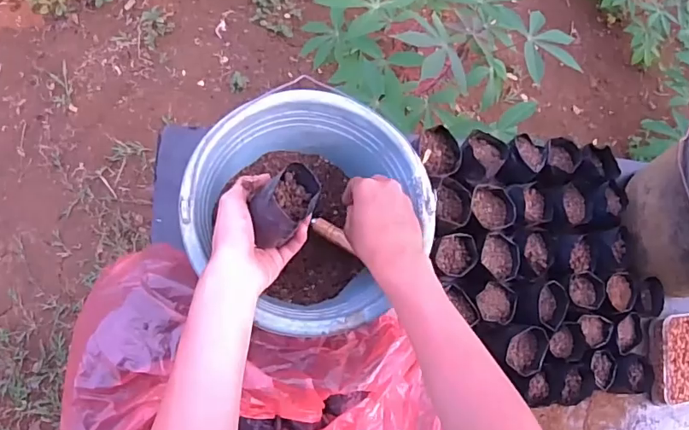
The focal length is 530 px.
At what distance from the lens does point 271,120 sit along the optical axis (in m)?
0.564

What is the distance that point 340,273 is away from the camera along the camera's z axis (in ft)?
2.035

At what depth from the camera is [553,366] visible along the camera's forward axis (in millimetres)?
646

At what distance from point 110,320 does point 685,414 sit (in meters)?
0.928

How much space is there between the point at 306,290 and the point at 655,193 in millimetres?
534

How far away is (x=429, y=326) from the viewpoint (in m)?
0.446

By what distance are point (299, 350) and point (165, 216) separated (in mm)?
246

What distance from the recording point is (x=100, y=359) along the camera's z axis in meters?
0.467

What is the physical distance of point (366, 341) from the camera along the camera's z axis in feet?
1.888

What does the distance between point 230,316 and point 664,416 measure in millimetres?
761

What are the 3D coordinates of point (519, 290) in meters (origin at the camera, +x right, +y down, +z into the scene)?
(0.237, 0.097, 0.674)

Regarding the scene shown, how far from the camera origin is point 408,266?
489mm

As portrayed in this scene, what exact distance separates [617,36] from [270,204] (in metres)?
1.940

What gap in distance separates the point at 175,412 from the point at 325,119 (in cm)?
35.0

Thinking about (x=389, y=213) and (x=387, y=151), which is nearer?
(x=389, y=213)

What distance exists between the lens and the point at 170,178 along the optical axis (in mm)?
649

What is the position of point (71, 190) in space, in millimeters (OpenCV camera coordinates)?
(-790, -85, 1385)

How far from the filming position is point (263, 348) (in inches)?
21.57

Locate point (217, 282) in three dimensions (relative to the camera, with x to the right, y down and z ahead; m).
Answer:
(-0.112, 0.059, 0.451)
